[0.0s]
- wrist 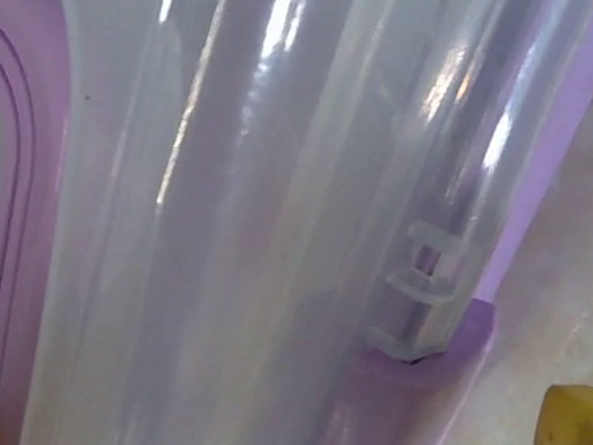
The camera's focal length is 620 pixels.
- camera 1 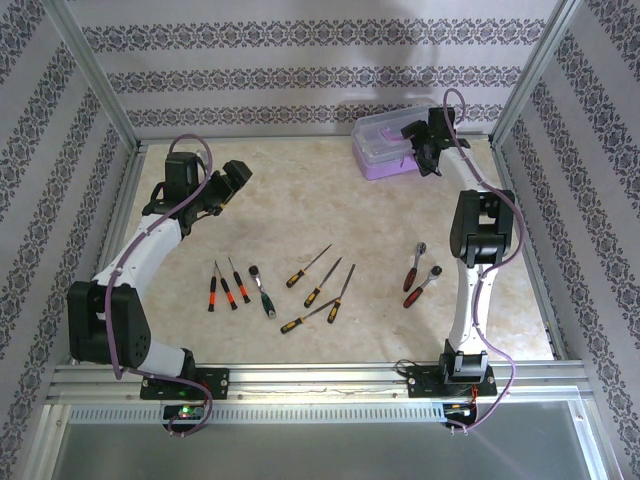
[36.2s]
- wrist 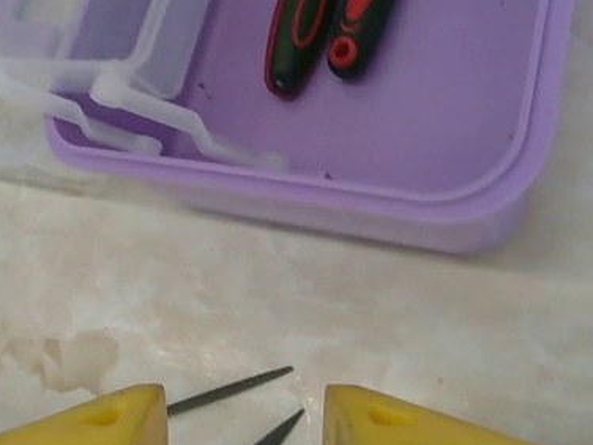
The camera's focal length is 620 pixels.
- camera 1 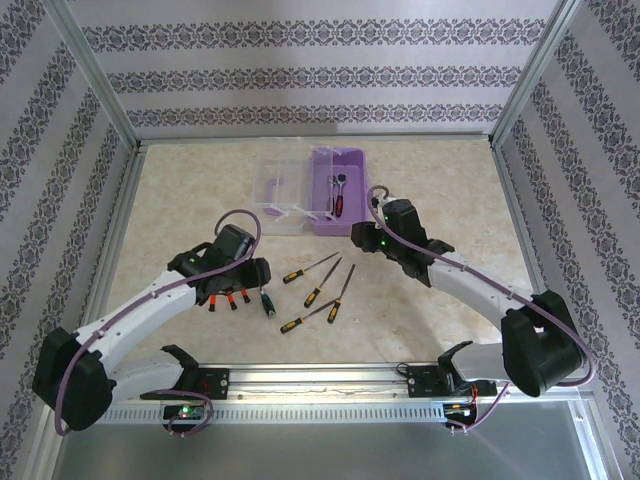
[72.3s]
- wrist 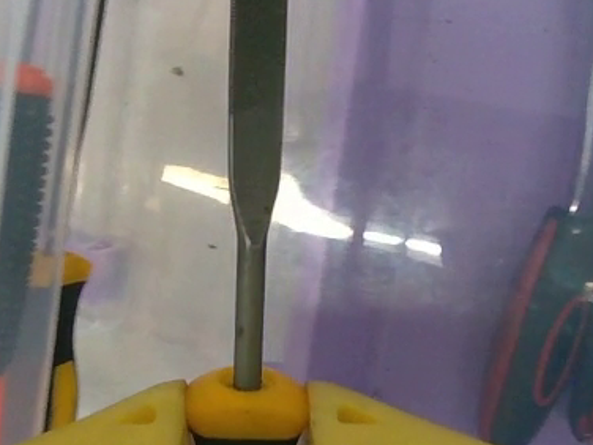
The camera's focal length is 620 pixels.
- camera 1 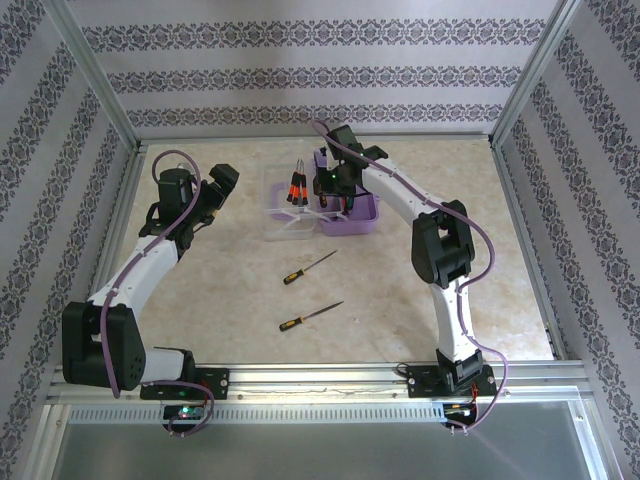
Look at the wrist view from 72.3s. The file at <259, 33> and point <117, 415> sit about 51 mm from each other.
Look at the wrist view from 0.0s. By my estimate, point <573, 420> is 90 mm from the camera.
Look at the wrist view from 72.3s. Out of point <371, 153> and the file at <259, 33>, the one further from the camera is point <371, 153>.
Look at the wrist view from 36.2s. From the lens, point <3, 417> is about 256 mm away.
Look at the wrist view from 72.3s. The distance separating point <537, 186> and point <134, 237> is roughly 128 mm.
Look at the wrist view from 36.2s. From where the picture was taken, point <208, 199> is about 216 mm away.
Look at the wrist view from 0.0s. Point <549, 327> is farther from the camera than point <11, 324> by 78 mm.
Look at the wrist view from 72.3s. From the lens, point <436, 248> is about 184 mm away.
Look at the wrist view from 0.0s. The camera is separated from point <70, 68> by 76 mm.
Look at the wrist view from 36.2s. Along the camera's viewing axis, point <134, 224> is 261 mm out.
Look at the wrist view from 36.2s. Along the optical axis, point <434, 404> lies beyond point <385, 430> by 126 mm.
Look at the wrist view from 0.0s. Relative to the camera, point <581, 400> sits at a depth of 88 mm.
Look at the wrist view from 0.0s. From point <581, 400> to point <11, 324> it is 79 mm.
